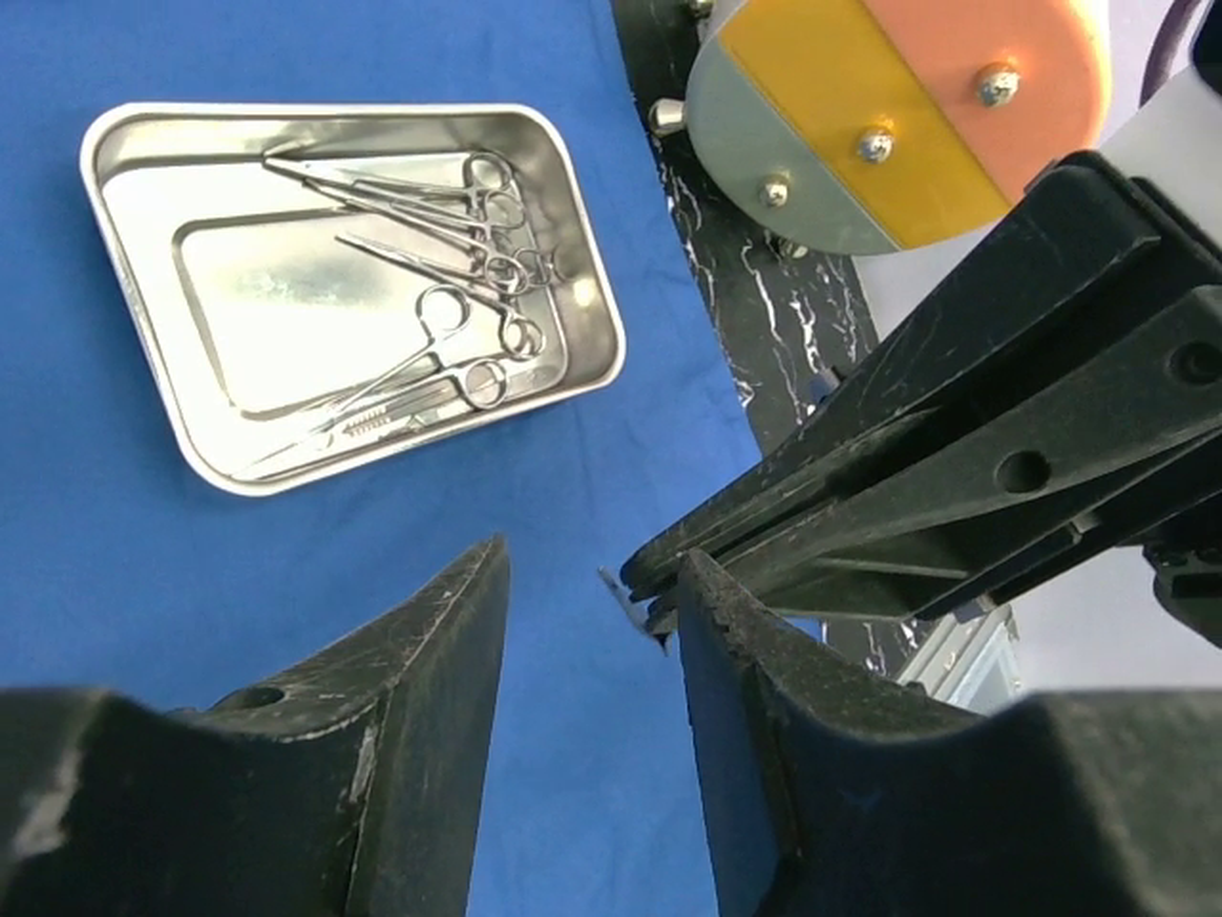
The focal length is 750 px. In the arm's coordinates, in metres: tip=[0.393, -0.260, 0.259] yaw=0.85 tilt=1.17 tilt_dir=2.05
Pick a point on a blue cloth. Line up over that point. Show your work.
Blue cloth: at (159, 587)
Where the gripper would land: (242, 572)
Error right in the picture ≈ -0.032 m
Error up in the picture ≈ -0.006 m
Picture right, in the arm's axes = (cos(yaw), sin(yaw)) = (cos(0.85), sin(0.85)) = (0.660, 0.751)
Picture up, in the arm's axes = (-sin(yaw), cos(yaw)) = (-0.751, 0.660)
Move = error right × picture right + error up × picture up = -0.032 × (0.660, 0.751) + (-0.006) × (-0.751, 0.660) = (-0.017, -0.028) m
New position = tip + move = (0.393, -0.260) + (-0.017, -0.028) = (0.376, -0.288) m
Distance to move = √((-0.017)² + (-0.028)²) = 0.033 m
Lined up to begin with (within 0.02 m)? 0.033 ≥ 0.02, so no
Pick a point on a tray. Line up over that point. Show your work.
Tray: at (260, 316)
Where the gripper would land: (242, 572)
Error right in the picture ≈ -0.001 m
Error up in the picture ≈ 0.118 m
Picture right, in the arm's axes = (cos(yaw), sin(yaw)) = (cos(0.85), sin(0.85)) = (0.660, 0.751)
Picture up, in the arm's axes = (-sin(yaw), cos(yaw)) = (-0.751, 0.660)
Move = error right × picture right + error up × picture up = -0.001 × (0.660, 0.751) + 0.118 × (-0.751, 0.660) = (-0.089, 0.077) m
New position = tip + move = (0.393, -0.260) + (-0.089, 0.077) = (0.304, -0.183) m
Distance to move = √((-0.089)² + 0.077²) = 0.118 m
Lined up to begin with (within 0.02 m)? 0.118 ≥ 0.02, so no
